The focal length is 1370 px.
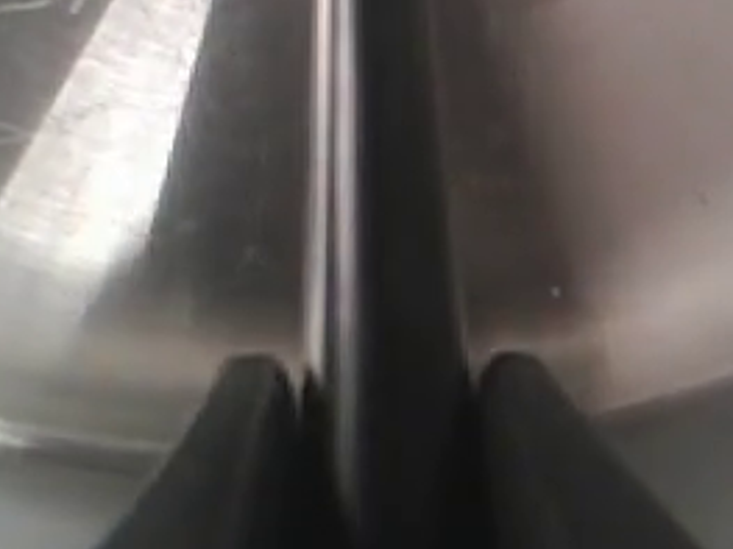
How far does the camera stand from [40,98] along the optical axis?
0.539 ft

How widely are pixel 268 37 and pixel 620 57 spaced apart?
42mm

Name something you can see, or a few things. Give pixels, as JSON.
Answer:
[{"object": "knife", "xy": [374, 59]}]

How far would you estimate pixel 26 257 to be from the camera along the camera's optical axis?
6.17 inches

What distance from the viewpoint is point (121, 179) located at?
16.0 centimetres

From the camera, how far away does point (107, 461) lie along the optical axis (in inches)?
5.89

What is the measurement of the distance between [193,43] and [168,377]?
42 mm

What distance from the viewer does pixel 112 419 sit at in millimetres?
150

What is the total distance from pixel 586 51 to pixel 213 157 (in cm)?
4.6

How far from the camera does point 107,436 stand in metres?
0.149

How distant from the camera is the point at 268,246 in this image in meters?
0.156

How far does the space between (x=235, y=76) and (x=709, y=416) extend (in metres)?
0.067

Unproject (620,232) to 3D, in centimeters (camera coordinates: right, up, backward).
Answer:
(2.8, 0.5, -15.3)

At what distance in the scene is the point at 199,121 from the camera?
0.532ft

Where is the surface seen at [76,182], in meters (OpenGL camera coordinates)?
(-0.034, 0.011, -0.160)
